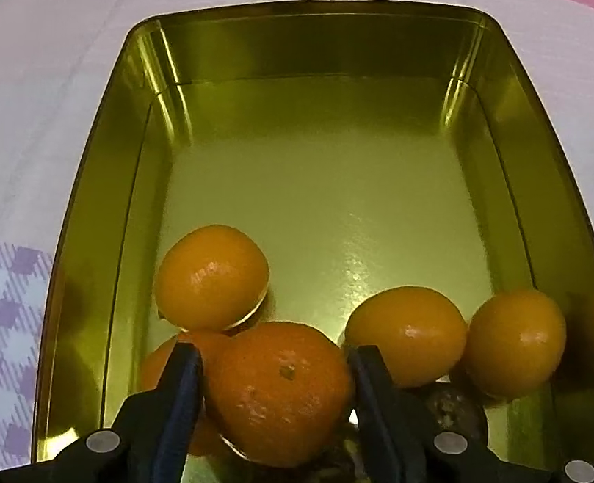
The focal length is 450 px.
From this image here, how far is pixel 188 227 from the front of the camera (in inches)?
7.41

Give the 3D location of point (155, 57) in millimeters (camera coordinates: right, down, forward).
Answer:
(-69, -91, 202)

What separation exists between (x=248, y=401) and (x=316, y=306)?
0.079 meters

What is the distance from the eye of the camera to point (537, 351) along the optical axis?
0.127m

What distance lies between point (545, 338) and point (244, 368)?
97mm

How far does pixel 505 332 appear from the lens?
13.2cm

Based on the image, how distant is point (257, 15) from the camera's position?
0.623 feet

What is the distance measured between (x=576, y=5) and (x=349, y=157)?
0.255 m

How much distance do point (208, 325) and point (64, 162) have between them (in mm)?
129

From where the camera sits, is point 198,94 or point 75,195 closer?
point 75,195

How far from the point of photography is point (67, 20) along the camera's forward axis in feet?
0.901

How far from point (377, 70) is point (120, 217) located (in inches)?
5.76

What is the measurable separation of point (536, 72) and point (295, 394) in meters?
0.240

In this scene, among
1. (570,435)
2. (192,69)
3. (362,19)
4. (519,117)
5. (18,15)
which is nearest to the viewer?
(570,435)

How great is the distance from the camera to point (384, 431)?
0.270 feet

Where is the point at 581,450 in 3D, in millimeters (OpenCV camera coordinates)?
(99, 72, 122)

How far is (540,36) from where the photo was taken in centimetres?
24.9

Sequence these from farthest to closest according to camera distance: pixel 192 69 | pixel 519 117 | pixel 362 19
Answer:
pixel 192 69 → pixel 362 19 → pixel 519 117

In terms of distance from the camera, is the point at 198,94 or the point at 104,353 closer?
the point at 104,353

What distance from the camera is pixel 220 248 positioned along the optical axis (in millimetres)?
148

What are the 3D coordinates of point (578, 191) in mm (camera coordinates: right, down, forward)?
(99, -17, 136)

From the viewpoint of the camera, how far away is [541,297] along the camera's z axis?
13.7cm

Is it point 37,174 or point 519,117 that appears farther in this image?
point 37,174
